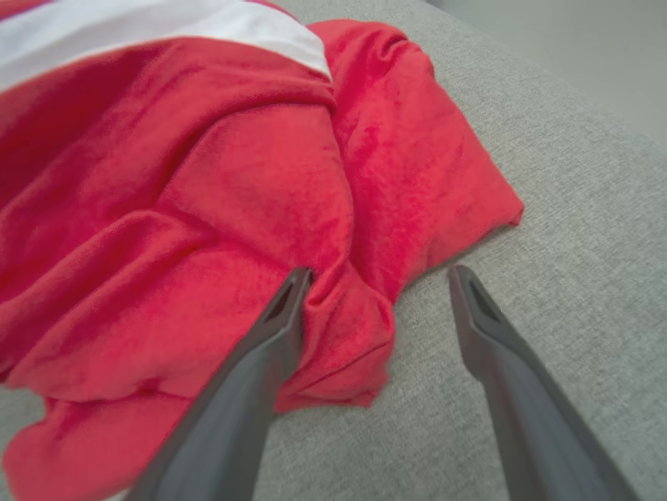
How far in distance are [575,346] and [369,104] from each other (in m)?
0.119

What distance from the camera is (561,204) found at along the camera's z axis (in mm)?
119

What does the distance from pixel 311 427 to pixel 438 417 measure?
1.49 inches

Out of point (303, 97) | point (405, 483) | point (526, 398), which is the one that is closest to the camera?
point (526, 398)

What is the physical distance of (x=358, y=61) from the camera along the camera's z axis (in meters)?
0.151

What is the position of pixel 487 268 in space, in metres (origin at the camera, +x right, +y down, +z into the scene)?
(0.055, 0.007, 0.118)

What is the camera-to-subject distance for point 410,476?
9.3 centimetres

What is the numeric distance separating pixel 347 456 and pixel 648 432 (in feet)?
0.284

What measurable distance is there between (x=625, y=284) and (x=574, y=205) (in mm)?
32

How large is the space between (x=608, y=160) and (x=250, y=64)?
0.145 meters

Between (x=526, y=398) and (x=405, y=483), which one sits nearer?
(x=526, y=398)

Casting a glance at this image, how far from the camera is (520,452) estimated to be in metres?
0.058

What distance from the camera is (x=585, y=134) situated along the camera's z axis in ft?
0.431

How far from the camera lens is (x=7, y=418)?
0.425 ft

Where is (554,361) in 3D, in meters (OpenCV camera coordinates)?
(0.067, 0.034, 0.098)

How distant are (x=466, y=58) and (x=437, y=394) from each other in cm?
16.2

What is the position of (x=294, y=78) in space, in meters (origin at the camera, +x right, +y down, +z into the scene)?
(-0.015, -0.066, 0.132)

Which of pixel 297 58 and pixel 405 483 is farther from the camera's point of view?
pixel 297 58

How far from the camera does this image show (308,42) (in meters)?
0.144

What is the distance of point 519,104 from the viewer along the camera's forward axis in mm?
146

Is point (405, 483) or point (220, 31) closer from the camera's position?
point (405, 483)

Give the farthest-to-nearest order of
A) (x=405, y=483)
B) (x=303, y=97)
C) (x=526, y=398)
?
(x=303, y=97), (x=405, y=483), (x=526, y=398)

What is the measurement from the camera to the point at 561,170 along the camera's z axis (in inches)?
4.92
